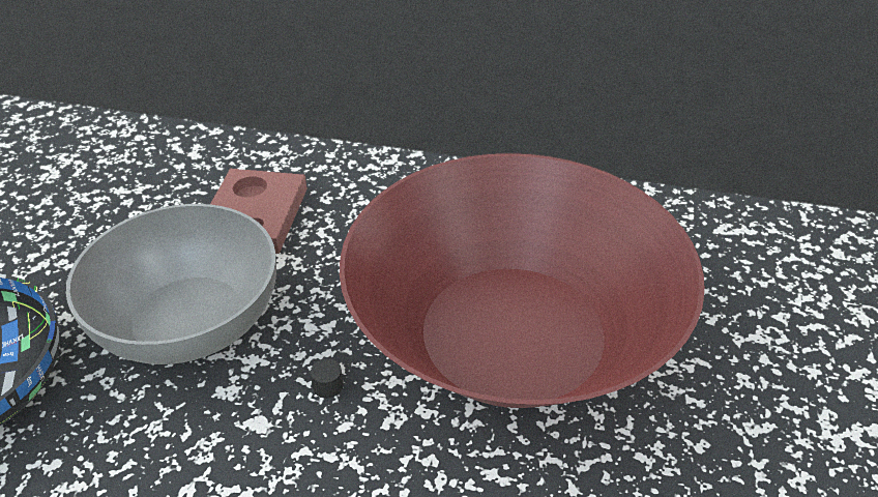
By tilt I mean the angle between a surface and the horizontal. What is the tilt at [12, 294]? roughly 75°
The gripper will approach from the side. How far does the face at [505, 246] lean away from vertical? roughly 36°
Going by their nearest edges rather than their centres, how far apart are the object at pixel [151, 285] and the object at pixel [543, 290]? roughly 1.8 inches
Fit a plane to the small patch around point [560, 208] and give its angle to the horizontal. roughly 55°
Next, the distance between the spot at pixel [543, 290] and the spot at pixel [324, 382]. roughly 6.0 inches
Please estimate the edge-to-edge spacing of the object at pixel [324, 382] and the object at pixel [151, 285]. roughly 1.7 inches
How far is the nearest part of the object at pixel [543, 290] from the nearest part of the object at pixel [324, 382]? roughly 1.4 inches
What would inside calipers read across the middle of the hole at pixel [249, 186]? roughly 1.0 inches
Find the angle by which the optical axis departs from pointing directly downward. roughly 48°
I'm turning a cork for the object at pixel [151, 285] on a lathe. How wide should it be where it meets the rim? roughly 4.5 inches
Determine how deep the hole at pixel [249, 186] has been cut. roughly 0.3 inches
